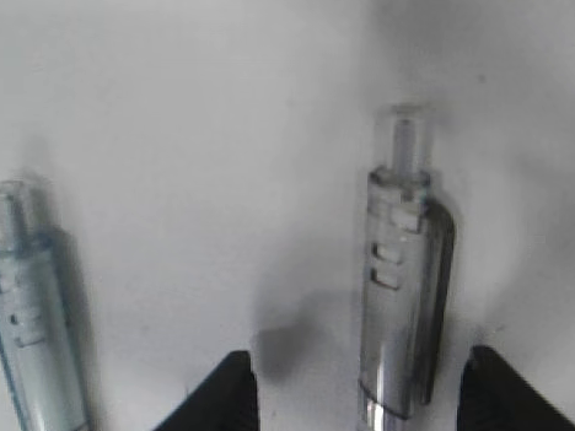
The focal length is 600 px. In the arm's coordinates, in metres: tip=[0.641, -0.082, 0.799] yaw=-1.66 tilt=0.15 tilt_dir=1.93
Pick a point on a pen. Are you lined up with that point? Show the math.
Pen: at (410, 229)
Going straight down, the gripper lands at: (354, 365)
Error right in the picture ≈ 0.010 m
Error up in the picture ≈ 0.032 m
Picture right, in the arm's axes = (cos(yaw), sin(yaw)) = (cos(-1.66), sin(-1.66)) = (-0.089, -0.996)
Picture up, in the arm's axes = (-sin(yaw), cos(yaw)) = (0.996, -0.089)
Move = error right * picture right + error up * picture up = 0.010 * (-0.089, -0.996) + 0.032 * (0.996, -0.089) = (0.031, -0.013) m
Goal = tip + move = (0.641, -0.082) + (0.031, -0.013) = (0.672, -0.095) m
Length of the move = sqrt(0.031^2 + (-0.013)^2) = 0.034 m
Lined up (within 0.02 m)? 0.034 >= 0.02, so no
